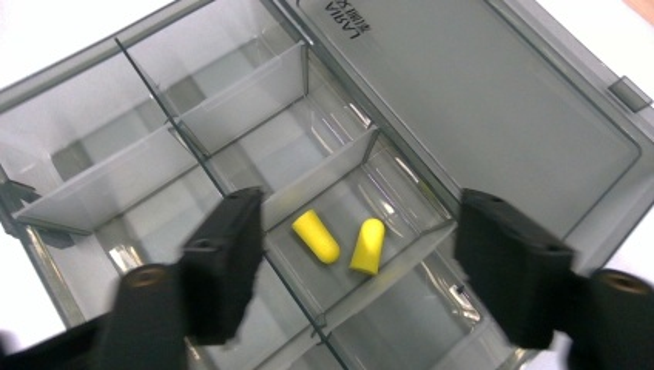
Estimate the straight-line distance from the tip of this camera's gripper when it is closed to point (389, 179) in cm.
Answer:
6.1

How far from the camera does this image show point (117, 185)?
13.9 centimetres

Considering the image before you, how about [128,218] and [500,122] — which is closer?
[128,218]

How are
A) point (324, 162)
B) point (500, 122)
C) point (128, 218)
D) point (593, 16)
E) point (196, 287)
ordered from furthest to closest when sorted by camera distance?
point (593, 16) > point (500, 122) > point (128, 218) > point (324, 162) > point (196, 287)

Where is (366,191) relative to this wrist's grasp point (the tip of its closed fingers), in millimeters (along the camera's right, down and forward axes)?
(11, -3, 54)

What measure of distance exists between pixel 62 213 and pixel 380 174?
0.449 feet

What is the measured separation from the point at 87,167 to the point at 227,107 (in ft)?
0.28

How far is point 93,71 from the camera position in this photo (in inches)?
5.60

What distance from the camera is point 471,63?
0.19 meters

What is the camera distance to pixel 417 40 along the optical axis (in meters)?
0.19

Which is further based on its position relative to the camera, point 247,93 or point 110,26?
point 110,26

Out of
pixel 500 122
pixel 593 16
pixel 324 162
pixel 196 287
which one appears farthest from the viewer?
pixel 593 16

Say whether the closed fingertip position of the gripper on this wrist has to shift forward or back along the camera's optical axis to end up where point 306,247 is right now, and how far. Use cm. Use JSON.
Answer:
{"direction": "forward", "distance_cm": 4.5}

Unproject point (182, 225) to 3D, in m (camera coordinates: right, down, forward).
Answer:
(-0.068, 0.020, 0.159)

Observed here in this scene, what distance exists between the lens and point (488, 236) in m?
0.08

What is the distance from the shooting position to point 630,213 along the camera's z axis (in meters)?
0.17

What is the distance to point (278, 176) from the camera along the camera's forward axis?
0.549 ft

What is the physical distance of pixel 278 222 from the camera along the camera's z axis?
16.0 cm

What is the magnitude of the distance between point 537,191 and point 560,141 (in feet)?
0.11

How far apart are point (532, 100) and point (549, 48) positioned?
0.04 m

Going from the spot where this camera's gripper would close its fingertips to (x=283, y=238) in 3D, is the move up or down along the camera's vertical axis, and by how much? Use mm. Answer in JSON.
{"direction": "down", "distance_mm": 19}

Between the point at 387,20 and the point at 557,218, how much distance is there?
13.9 cm

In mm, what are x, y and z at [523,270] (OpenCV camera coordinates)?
(41, 18, 70)

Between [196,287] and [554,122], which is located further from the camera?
[554,122]

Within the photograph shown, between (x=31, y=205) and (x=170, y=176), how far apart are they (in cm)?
5.3

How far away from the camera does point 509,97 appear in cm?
18.4

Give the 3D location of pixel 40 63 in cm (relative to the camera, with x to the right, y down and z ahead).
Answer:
(-15.5, -6.6, 18.1)
